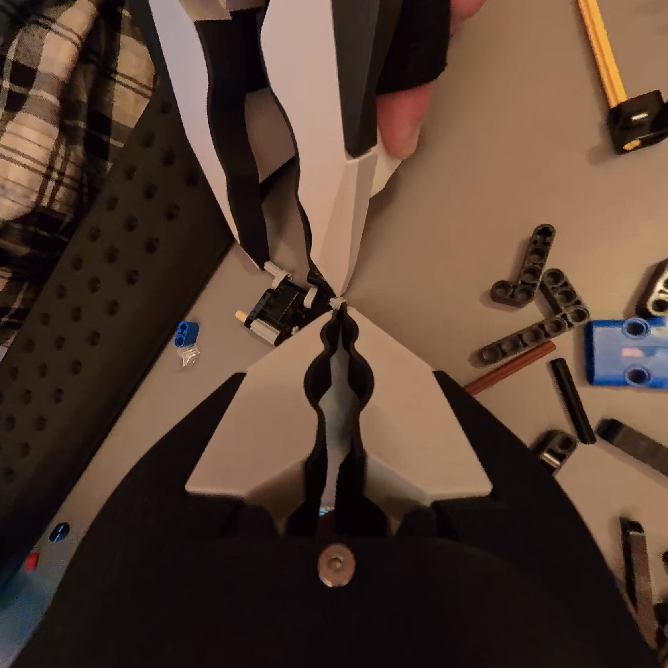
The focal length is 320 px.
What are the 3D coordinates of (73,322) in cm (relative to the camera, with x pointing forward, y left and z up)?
(19.8, 15.6, 0.6)

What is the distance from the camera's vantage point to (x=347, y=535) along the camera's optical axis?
5.57 inches

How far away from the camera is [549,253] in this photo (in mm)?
127

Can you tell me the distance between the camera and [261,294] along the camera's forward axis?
0.575 feet

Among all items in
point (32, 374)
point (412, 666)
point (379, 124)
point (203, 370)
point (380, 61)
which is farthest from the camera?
point (32, 374)

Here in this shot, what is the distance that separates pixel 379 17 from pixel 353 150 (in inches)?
1.08

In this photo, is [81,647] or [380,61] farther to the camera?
[380,61]

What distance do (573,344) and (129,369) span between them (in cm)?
22.0

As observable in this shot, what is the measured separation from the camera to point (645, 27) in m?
0.123

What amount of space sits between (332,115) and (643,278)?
0.121 m

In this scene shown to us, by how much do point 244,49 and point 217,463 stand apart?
0.132 m

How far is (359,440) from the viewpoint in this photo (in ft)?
0.245

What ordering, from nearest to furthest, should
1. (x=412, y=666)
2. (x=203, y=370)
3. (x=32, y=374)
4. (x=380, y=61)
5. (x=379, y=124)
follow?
(x=412, y=666), (x=380, y=61), (x=379, y=124), (x=203, y=370), (x=32, y=374)

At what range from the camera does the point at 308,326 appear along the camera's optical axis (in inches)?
4.58

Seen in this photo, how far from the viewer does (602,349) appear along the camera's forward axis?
0.363 feet

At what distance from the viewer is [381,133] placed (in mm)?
114

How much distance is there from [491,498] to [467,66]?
0.177 meters

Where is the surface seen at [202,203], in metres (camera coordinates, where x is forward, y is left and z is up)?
(0.172, 0.068, 0.068)

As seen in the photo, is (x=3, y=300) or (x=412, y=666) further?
(x=3, y=300)

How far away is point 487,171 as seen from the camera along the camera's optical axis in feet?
0.456

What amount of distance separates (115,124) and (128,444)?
19.6 centimetres

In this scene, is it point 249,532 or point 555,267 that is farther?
point 555,267

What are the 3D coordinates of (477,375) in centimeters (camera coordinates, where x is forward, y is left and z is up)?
(13.2, -5.9, -1.7)
